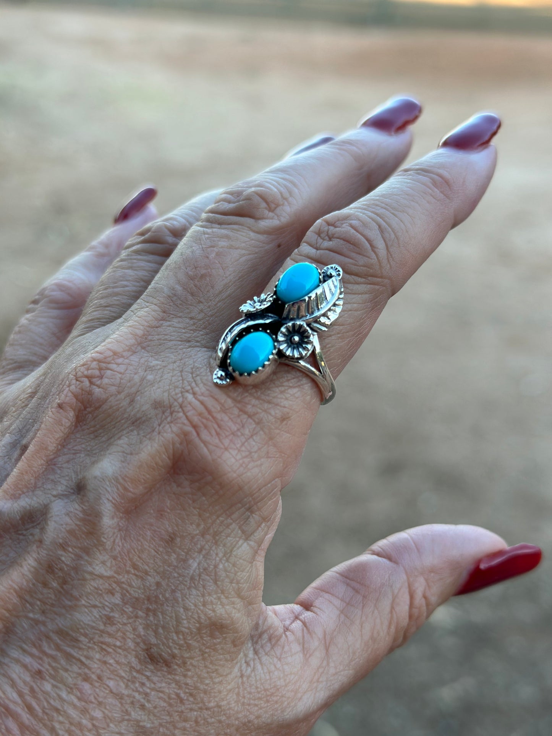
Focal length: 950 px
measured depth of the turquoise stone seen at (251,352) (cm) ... 16
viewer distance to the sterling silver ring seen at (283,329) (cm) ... 17
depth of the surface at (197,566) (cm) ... 17
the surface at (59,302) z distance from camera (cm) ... 23
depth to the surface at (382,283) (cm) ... 18
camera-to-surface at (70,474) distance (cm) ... 17
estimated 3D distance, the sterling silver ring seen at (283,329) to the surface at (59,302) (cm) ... 8
